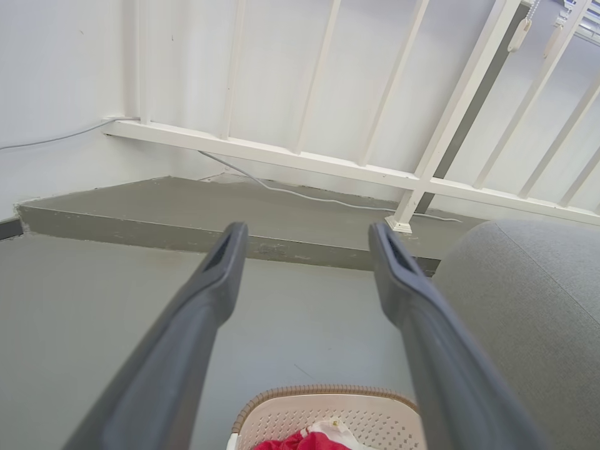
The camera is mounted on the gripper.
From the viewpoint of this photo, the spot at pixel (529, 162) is 0.932 m away.
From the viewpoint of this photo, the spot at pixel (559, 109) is 0.845 m away.
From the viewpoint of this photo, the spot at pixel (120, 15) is 0.565 m away.
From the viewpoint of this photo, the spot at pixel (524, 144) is 0.898 m away.
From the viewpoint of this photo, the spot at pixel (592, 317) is 0.408 m away.
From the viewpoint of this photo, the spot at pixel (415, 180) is 0.854 m away.
